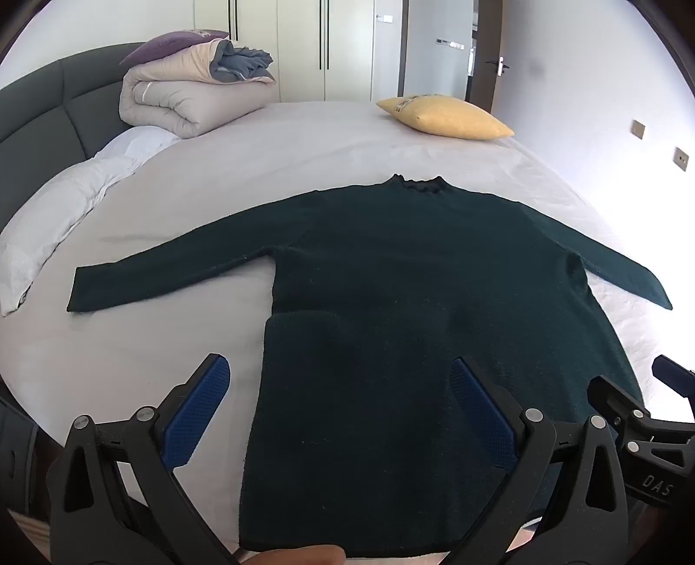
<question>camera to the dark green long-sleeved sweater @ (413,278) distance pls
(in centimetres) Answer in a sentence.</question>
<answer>The estimated depth of the dark green long-sleeved sweater @ (413,278) from the camera is 39.5 cm.</answer>
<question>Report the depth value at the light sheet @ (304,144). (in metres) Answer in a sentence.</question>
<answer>From the viewpoint of this photo, the light sheet @ (304,144) is 0.844 m away.</answer>
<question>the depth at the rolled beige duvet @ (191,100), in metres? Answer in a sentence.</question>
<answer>Looking through the camera, the rolled beige duvet @ (191,100) is about 0.861 m away.</answer>
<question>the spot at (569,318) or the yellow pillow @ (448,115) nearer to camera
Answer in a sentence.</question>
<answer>Measured from the camera, the closer of the spot at (569,318) and the yellow pillow @ (448,115) is the spot at (569,318).</answer>
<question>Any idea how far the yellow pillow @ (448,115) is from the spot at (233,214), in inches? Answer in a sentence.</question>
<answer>The distance from the yellow pillow @ (448,115) to the spot at (233,214) is 33.1 in.</answer>
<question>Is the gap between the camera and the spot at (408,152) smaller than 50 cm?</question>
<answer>Nope</answer>
